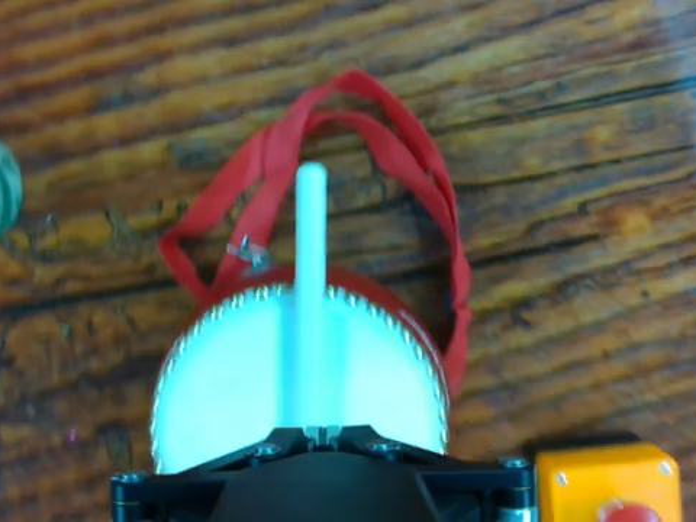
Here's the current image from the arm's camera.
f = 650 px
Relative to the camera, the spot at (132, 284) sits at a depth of 46.7 centimetres.
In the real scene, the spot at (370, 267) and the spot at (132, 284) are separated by 17.1 centimetres, point to point.
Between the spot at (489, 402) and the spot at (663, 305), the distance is 14.0 centimetres.
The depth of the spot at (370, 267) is 46.7 centimetres.
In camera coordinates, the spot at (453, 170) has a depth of 46.4 centimetres.
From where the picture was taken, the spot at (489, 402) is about 47.4 centimetres away.
